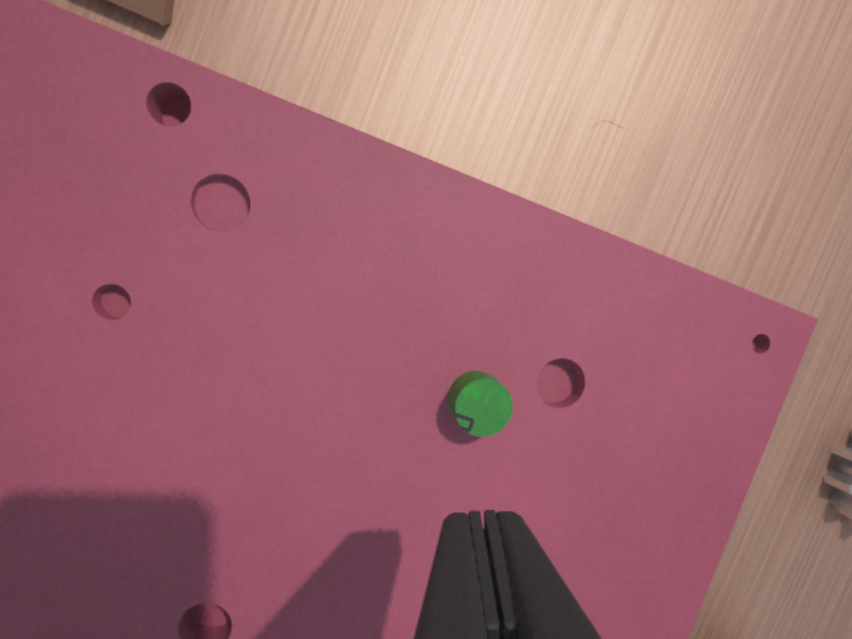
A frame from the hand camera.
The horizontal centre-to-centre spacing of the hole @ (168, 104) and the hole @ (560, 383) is 11.1 cm.
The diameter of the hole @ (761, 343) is 0.5 cm.
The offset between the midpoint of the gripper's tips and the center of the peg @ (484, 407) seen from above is 1.3 cm.
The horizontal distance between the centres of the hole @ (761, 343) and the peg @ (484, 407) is 7.8 cm.
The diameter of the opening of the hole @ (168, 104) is 0.9 cm.
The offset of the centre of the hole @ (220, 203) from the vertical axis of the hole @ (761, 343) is 14.0 cm.
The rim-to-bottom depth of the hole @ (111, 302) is 0.5 cm.
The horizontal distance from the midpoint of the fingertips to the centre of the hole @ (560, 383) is 3.4 cm.
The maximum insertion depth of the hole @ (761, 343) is 0.4 cm.
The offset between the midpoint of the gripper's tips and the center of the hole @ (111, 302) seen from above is 8.1 cm.
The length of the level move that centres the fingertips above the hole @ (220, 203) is 7.4 cm.
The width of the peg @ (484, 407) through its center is 1.4 cm.
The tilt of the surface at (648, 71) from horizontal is 0°.
